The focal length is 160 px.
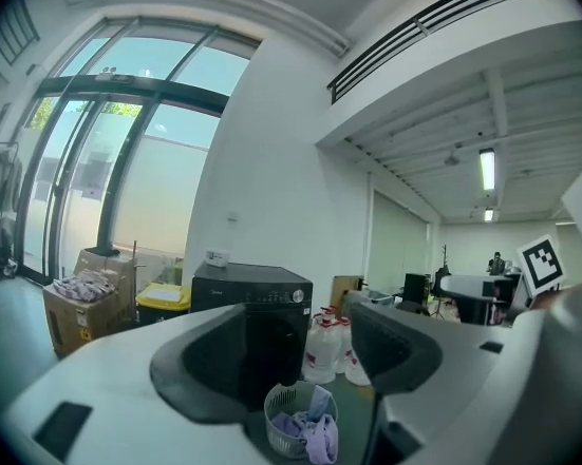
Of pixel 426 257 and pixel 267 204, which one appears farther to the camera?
pixel 426 257

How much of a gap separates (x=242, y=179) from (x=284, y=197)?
493mm

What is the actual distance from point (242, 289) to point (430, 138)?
8.882 ft

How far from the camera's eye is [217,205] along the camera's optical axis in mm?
1431

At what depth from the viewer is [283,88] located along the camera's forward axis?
171.5 centimetres

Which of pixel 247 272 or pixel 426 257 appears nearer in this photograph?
pixel 247 272

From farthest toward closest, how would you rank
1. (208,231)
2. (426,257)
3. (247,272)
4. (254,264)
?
(426,257) > (254,264) > (208,231) > (247,272)

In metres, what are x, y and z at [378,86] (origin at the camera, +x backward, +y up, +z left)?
(-1.024, 1.359, -0.800)

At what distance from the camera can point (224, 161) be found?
1450 millimetres

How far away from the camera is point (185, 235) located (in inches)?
61.94

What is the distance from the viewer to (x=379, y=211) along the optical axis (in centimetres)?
274.9

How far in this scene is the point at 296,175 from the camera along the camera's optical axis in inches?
71.07

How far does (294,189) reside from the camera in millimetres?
1793

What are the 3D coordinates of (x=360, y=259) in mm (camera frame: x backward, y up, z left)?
(-2298, -431, -1066)

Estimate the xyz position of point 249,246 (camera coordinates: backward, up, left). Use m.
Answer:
(-1.568, -0.139, 0.411)

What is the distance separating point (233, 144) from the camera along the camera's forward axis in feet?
4.866

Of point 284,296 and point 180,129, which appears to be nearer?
point 284,296

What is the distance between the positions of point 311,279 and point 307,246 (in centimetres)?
41.8

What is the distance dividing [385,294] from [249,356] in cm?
200.4

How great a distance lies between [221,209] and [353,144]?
2076mm

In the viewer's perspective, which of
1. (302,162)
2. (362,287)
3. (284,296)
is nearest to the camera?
(284,296)

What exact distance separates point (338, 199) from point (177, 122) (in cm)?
233.8

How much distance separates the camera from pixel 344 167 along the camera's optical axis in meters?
2.178
